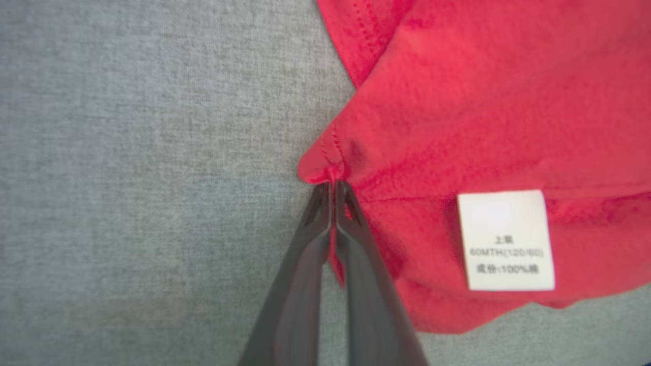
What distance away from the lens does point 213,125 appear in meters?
0.08

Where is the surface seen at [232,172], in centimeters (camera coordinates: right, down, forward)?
(-3.2, -0.1, 8.6)

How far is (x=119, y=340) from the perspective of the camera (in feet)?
0.28

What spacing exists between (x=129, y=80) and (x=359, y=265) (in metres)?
0.09

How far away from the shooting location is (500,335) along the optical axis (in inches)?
4.46

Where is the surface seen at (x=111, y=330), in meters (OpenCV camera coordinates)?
(-0.077, 0.056, 0.085)

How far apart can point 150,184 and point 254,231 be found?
3.8cm

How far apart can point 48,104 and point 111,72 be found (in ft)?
0.08

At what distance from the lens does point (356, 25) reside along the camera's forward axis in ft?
0.29

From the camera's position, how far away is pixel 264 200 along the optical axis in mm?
88

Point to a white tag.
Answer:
[506,239]

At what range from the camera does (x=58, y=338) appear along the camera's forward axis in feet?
0.27

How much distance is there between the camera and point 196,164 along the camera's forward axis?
0.275 ft

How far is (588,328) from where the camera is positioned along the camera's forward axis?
0.12 metres
